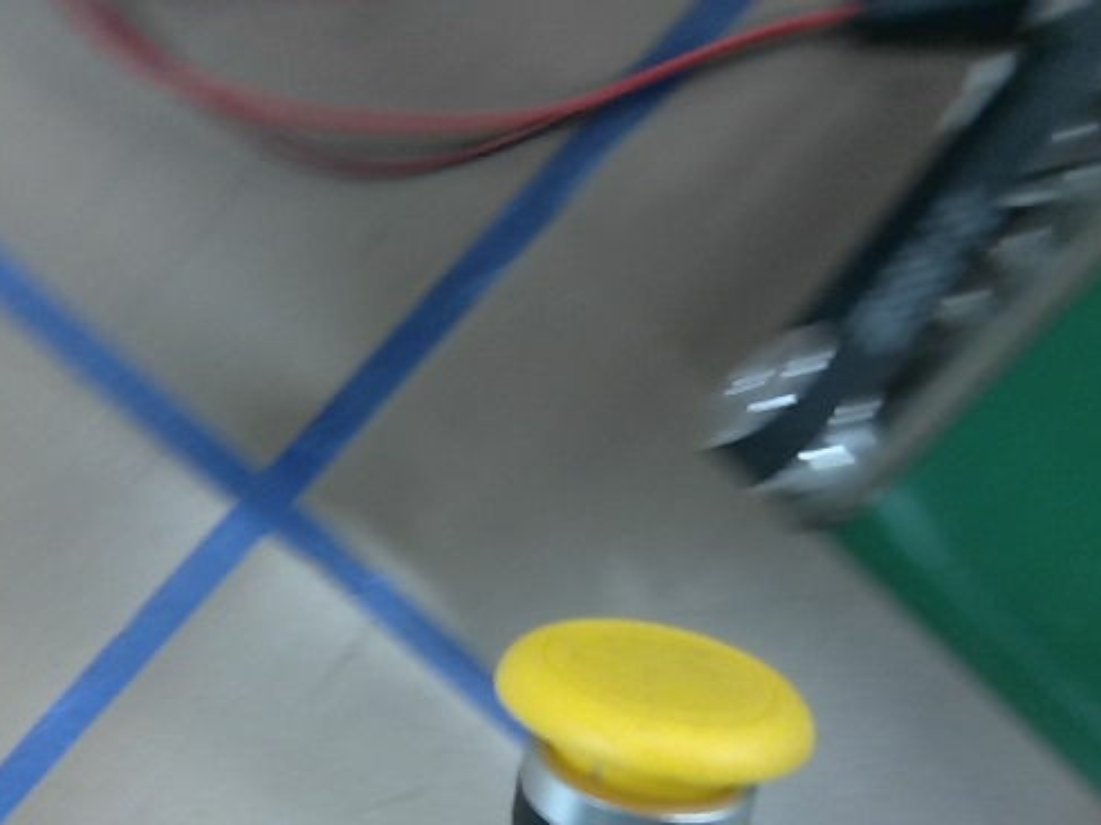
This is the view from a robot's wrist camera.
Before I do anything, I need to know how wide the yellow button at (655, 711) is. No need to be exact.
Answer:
Probably around 4 cm.
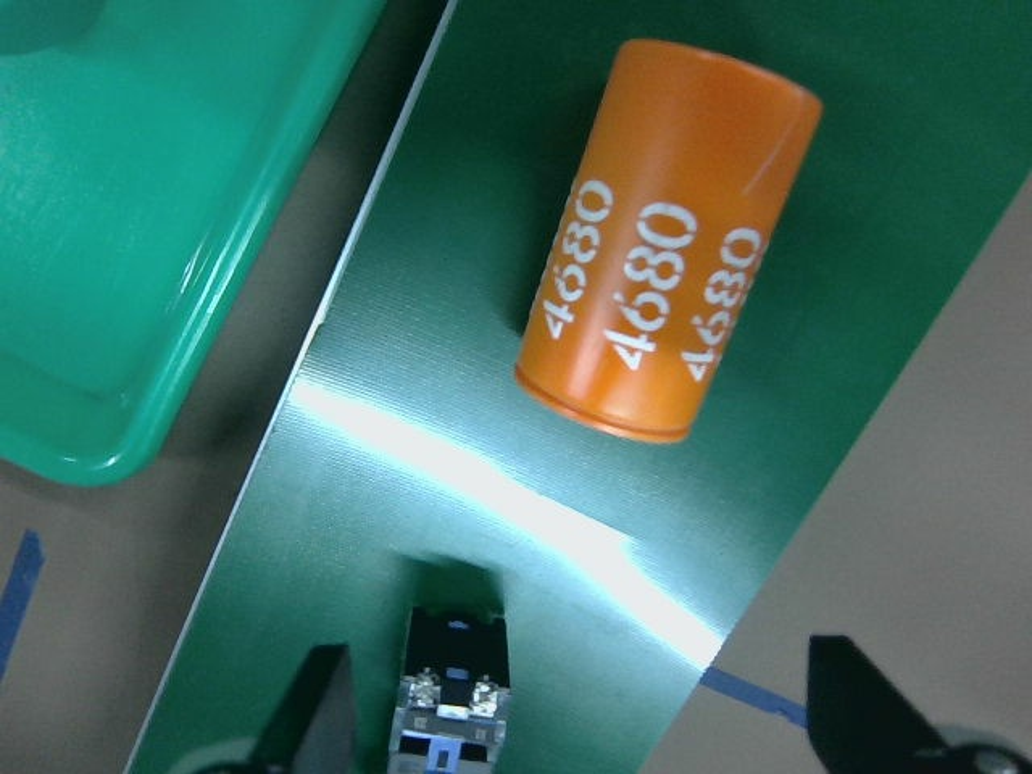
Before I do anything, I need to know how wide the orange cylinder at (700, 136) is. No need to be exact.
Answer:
Probably around 4 cm.
